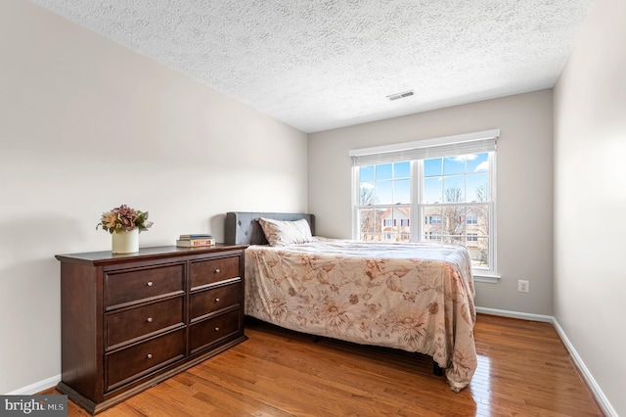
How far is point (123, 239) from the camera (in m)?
1.980
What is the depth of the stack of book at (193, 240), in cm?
250.2
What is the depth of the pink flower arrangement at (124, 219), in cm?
197.0
